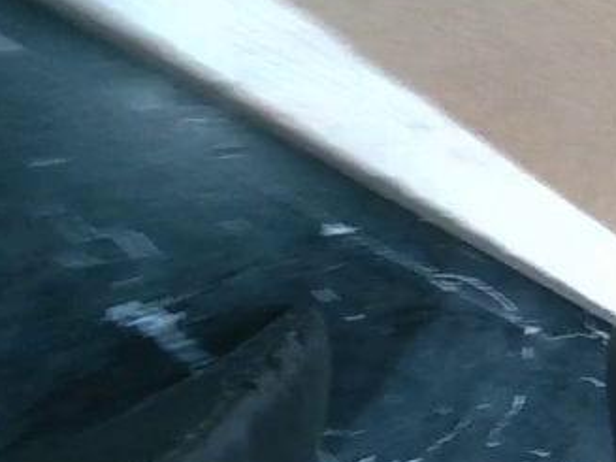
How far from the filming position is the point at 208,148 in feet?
0.45

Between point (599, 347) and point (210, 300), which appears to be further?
point (599, 347)

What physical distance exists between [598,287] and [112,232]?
102 millimetres

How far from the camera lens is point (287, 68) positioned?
0.421 ft

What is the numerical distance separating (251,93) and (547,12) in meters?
0.06

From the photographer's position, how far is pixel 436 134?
0.475 feet

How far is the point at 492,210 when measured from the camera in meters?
0.15

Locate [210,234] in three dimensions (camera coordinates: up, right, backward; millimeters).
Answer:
(-1, -15, -141)

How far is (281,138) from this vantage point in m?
0.14

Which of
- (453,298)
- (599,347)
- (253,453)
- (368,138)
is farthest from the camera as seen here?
(599,347)

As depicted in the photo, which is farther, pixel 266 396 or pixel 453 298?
pixel 453 298

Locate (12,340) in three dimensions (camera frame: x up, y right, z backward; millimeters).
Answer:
(-16, -43, -131)

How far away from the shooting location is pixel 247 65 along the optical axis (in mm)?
125

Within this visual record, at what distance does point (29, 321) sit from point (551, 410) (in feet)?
0.39

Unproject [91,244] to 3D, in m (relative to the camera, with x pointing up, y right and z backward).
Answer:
(-0.002, -0.032, -0.133)

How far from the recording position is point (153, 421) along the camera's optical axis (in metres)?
0.10

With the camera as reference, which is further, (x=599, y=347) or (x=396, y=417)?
(x=599, y=347)

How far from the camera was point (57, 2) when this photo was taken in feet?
0.38

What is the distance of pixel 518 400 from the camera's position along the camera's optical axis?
0.19 metres

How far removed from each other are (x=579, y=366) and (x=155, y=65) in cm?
12.4

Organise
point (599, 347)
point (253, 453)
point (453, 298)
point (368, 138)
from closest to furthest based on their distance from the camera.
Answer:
point (253, 453) → point (368, 138) → point (453, 298) → point (599, 347)

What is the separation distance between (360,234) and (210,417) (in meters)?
0.06

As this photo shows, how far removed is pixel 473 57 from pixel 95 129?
65mm
